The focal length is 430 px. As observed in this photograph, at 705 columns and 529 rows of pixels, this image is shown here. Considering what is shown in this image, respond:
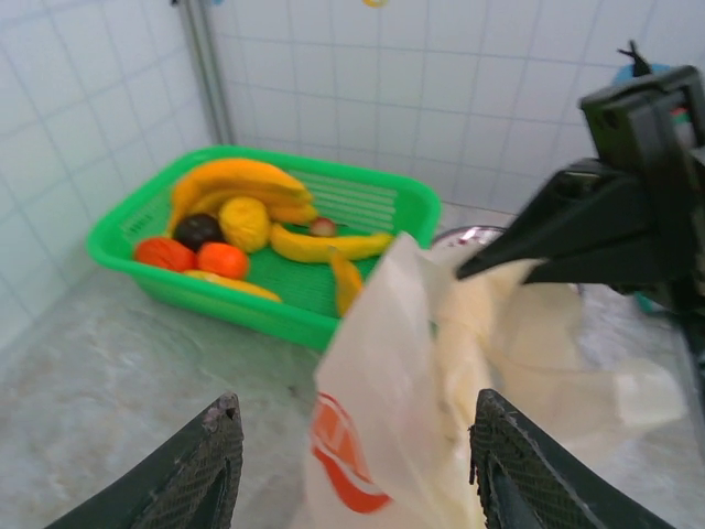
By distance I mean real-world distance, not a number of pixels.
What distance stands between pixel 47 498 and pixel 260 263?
0.325 metres

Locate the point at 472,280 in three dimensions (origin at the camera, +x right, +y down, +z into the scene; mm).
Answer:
(53, 6, 191)

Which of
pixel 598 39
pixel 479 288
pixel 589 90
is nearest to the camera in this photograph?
pixel 479 288

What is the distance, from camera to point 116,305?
0.539 metres

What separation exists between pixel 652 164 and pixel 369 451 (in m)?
0.150

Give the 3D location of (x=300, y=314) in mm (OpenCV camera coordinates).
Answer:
(-47, 44, 396)

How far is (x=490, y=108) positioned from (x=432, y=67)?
10.7cm

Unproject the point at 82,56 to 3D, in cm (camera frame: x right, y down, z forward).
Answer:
(-33.6, -26.1, 53.2)

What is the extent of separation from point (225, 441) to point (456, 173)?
0.714m

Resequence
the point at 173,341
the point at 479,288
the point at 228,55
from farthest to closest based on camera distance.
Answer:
the point at 228,55, the point at 173,341, the point at 479,288

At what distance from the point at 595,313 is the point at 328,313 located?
322 mm

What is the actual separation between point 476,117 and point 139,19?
51.0 centimetres

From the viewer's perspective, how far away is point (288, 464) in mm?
394

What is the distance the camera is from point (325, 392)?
189mm

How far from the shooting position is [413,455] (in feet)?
0.505

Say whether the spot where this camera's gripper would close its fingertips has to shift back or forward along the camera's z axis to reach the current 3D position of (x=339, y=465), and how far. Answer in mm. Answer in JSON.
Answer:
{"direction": "forward", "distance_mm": 88}

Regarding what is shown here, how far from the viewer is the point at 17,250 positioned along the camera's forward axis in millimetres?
505

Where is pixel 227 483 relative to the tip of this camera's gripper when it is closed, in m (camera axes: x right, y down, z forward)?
(-0.026, 0.010, -0.010)

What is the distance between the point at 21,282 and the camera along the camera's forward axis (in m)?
0.517

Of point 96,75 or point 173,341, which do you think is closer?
point 173,341

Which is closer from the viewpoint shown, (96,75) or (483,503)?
(483,503)

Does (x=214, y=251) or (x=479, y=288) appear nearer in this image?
(x=479, y=288)

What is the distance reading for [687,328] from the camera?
494mm

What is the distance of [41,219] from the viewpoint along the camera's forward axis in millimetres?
526

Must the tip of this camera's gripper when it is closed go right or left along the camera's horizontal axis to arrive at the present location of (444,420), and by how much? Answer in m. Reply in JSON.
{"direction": "right", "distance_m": 0.032}

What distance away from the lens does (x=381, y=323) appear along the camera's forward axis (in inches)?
6.99

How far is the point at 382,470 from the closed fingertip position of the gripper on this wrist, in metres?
0.079
